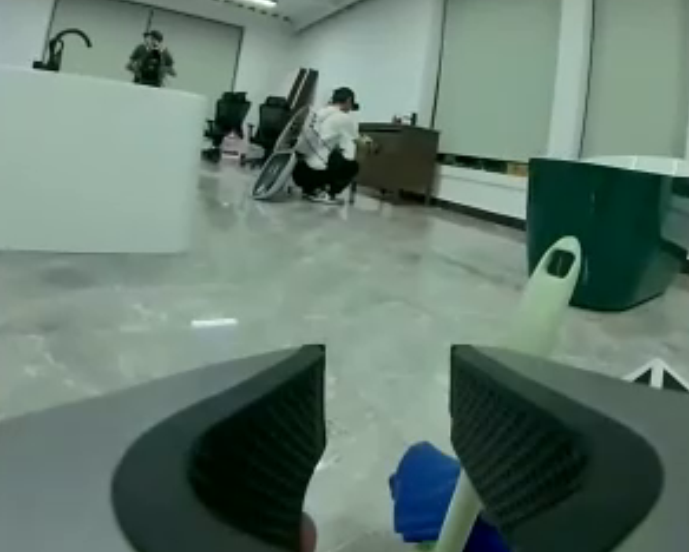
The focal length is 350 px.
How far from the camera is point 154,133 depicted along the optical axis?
3.431 feet

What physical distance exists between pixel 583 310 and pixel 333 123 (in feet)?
7.283

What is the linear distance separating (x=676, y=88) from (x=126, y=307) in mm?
3053

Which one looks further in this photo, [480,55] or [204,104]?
[480,55]

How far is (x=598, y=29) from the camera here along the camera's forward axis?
5.984 ft

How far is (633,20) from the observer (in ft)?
5.197

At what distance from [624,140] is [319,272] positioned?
2.322 m

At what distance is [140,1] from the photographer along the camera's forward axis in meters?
4.152

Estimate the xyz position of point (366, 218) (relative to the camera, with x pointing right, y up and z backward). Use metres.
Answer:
(0.148, 0.386, -2.376)

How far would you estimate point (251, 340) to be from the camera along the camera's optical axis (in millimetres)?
815

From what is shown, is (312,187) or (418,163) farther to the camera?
(418,163)

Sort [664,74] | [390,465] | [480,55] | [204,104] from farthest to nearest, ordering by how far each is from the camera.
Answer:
1. [480,55]
2. [664,74]
3. [204,104]
4. [390,465]

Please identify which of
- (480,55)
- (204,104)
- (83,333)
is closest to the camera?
(83,333)

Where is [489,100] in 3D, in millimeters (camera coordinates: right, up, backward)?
(1349, 1600, -2833)

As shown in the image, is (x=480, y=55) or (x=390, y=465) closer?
(x=390, y=465)

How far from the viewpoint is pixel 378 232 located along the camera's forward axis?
6.651 feet

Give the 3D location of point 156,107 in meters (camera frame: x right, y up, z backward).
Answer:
(-0.630, 0.514, -1.015)

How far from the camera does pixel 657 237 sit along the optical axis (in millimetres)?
944

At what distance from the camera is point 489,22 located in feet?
8.619

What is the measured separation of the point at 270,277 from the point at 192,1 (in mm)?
5870

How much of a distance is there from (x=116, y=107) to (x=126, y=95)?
1.88 inches

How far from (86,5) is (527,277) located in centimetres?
666.6

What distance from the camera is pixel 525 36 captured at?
2369 millimetres
